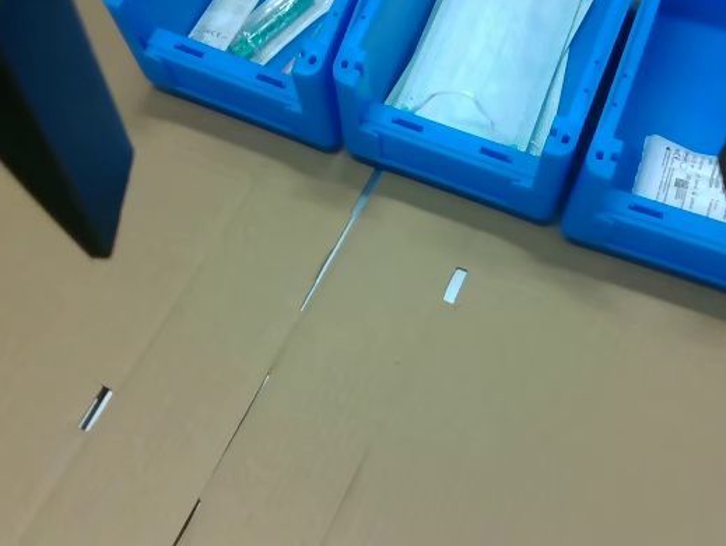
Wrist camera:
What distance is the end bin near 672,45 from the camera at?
Around 62.8 centimeters.
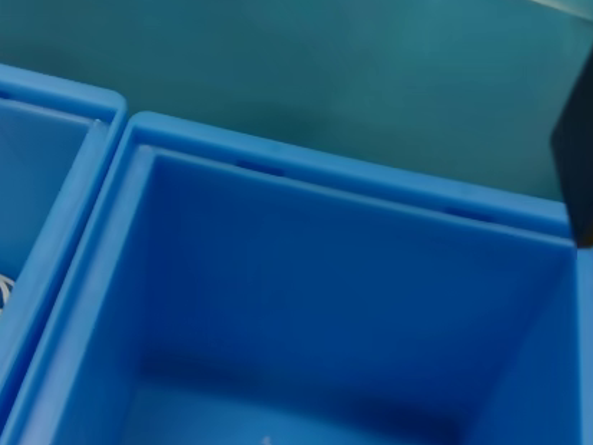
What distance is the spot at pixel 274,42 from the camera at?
Around 42.6 centimeters.
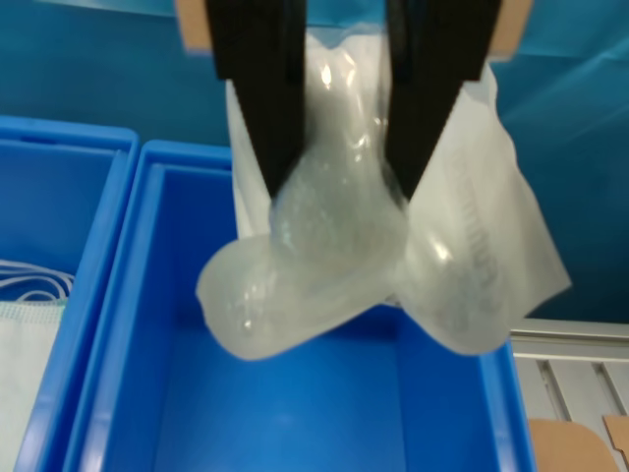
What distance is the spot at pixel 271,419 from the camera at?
Around 32.8 centimeters.
